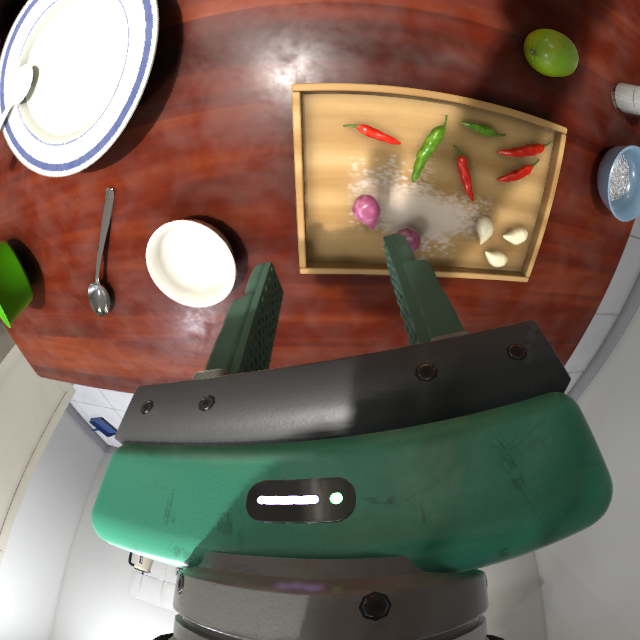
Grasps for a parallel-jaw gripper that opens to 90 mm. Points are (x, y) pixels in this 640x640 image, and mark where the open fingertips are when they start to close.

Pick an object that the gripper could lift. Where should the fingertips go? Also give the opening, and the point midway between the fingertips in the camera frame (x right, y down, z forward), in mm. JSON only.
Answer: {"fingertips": [[351, 225], [385, 191]], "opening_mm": 47, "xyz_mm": [44, -102, 264]}

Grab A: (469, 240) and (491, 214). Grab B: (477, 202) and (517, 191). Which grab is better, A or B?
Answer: A

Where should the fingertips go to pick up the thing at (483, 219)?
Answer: [[466, 230], [498, 225]]

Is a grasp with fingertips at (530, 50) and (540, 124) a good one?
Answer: No

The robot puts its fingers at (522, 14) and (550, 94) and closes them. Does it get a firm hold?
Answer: Yes

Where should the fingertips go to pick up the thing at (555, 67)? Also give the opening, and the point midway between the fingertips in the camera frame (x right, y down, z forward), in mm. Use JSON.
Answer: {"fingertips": [[531, 20], [554, 87]], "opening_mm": 68, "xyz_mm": [200, -238, 141]}

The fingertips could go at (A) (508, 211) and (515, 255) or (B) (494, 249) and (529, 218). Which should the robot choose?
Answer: A

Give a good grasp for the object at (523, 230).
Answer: [[510, 218], [514, 248]]

